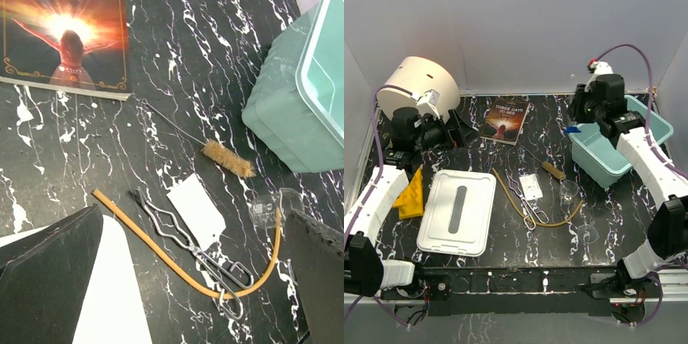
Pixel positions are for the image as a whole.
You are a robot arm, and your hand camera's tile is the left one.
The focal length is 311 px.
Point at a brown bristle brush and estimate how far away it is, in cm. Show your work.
Position in the image: (228, 158)
Endpoints: (159, 116), (254, 175)
Size in the image = sqrt((254 - 159)^2 + (175 - 116)^2) = 112 px
Physical size ≈ 17.3 cm
Depth = focal length * physical size / size in the image = 311 * 17.3 / 112 = 48.0 cm
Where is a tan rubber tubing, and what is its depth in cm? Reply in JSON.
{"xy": [113, 206], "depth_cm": 36.2}
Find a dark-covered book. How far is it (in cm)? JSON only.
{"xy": [66, 43], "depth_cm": 36.2}
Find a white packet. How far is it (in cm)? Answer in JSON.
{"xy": [195, 210], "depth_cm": 43.4}
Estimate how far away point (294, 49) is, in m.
0.50
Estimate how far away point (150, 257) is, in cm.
38.2
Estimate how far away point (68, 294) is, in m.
0.11
